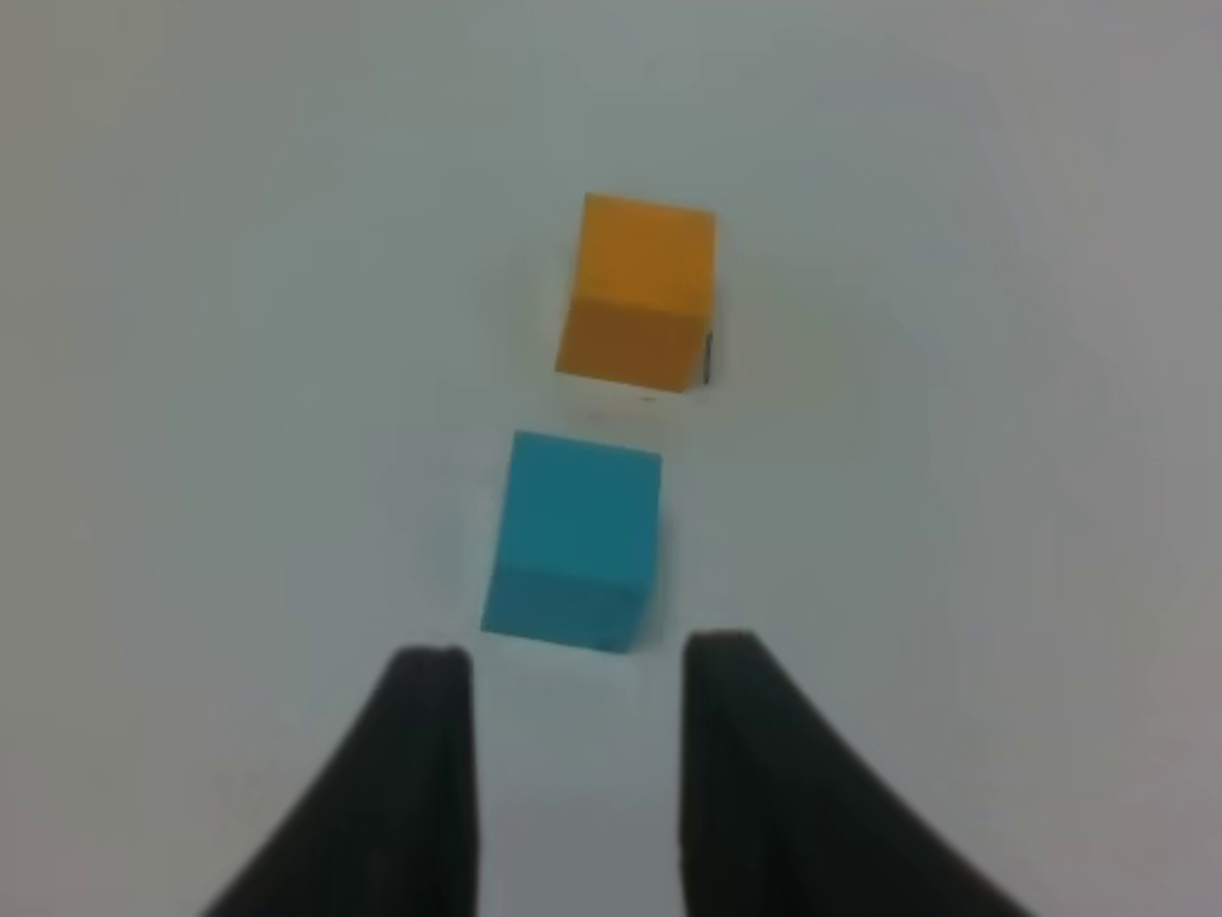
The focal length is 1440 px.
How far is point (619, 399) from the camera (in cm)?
43.2
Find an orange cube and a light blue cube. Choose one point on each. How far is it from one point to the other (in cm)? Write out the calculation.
Orange cube: at (642, 287), depth ≈ 41.0 cm
Light blue cube: at (576, 539), depth ≈ 36.1 cm
Difference across the image ≈ 6.8 cm
Depth difference = 41.0 - 36.1 = 4.9 cm
Total distance = sqrt(difference across the image^2 + depth difference^2) = sqrt(6.8^2 + 4.9^2) = 8.4 cm
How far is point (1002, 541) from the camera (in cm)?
41.8
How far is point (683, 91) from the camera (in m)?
0.516
